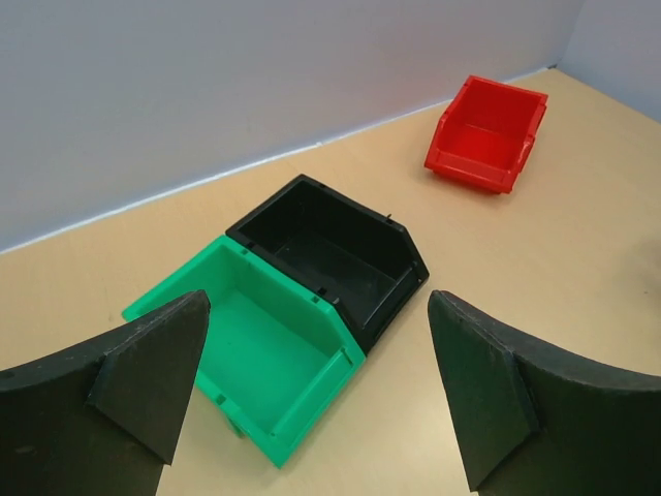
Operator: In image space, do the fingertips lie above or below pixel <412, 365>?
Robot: above
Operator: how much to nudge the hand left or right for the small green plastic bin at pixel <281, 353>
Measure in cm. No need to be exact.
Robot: left 5 cm
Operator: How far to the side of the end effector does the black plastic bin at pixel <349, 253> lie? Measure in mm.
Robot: right 26 mm
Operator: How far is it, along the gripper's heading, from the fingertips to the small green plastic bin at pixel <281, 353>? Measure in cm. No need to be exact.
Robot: 10 cm
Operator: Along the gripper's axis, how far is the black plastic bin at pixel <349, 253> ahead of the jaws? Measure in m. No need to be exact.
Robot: 0.22 m
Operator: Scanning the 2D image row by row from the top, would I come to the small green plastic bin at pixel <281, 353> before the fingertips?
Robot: no
